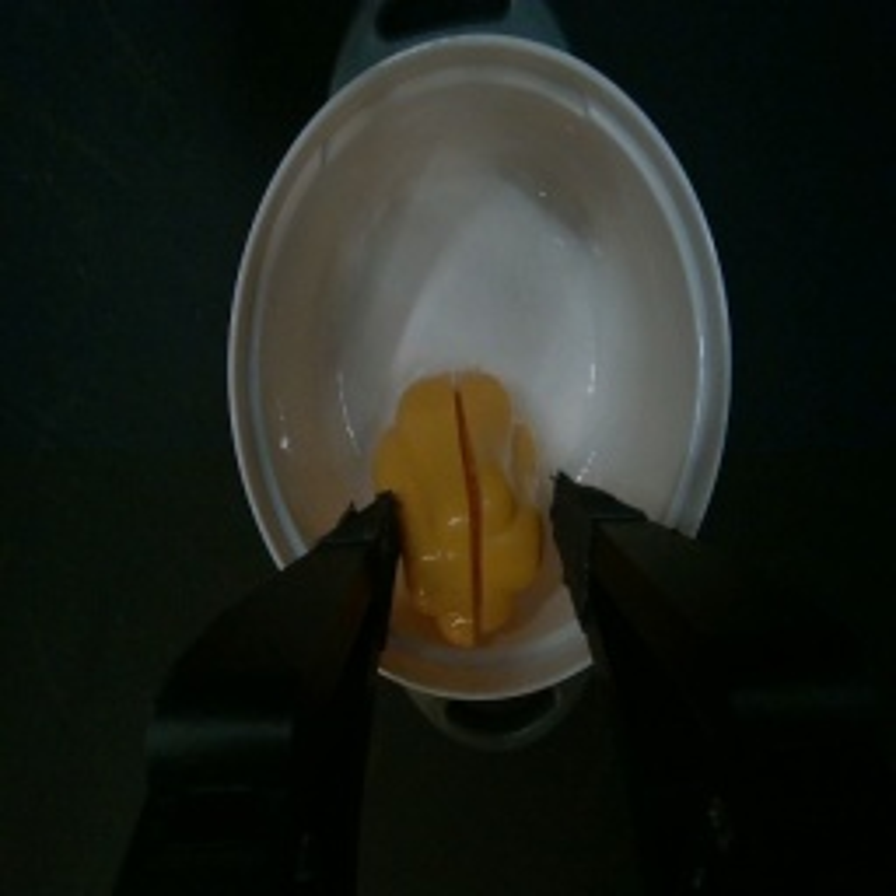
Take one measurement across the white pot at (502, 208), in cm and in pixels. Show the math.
Physical span: about 11.6 cm
Edge pixels: (237, 312), (718, 271)
Span in pixels = sqrt((718 - 237)^2 + (312 - 271)^2) = 483 px
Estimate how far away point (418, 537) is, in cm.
13.5
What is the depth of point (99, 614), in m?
0.21
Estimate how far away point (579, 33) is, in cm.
17.3
